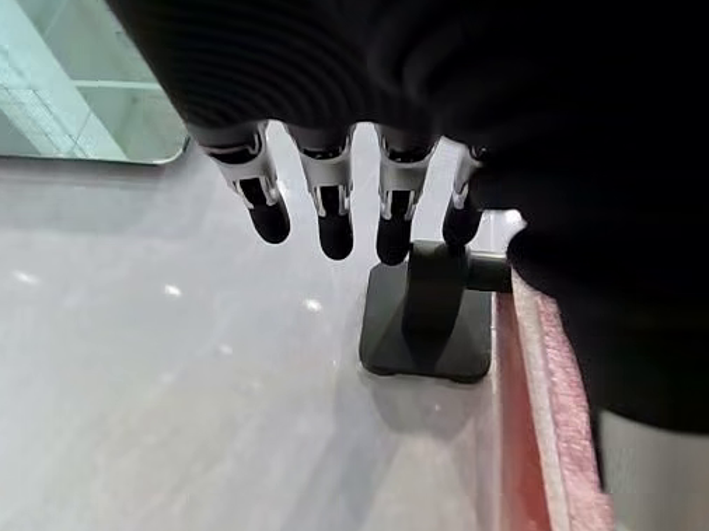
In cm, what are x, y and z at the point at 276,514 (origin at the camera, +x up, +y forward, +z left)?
(-12.5, 20.9, 3.9)

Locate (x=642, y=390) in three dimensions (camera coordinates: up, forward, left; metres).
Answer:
(-0.017, 0.058, -0.040)

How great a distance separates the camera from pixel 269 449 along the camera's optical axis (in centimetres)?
22.8

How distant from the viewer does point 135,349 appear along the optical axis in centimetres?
26.5

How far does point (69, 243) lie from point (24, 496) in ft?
0.53

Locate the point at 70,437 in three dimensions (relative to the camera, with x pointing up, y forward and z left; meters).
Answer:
(-0.094, 0.238, 0.154)

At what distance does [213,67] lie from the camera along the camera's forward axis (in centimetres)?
7.9

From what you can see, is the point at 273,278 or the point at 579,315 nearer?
the point at 579,315

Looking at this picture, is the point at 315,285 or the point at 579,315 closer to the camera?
the point at 579,315

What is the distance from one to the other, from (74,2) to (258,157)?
0.40 meters

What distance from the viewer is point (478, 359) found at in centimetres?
23.1

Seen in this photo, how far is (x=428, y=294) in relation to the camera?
0.21m

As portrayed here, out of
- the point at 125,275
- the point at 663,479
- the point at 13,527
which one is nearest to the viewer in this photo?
the point at 663,479

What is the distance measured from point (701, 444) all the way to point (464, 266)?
5.51 inches

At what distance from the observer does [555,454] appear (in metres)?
0.17

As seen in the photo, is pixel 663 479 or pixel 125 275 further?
pixel 125 275

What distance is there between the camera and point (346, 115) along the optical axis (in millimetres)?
88

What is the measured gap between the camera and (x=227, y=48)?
7.4 centimetres

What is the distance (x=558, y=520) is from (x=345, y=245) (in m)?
0.14

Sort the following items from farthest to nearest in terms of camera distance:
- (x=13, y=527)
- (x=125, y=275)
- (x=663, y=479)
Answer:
(x=125, y=275) → (x=13, y=527) → (x=663, y=479)

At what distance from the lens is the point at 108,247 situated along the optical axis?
12.06 inches

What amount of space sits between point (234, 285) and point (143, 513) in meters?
0.14

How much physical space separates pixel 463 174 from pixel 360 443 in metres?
0.15
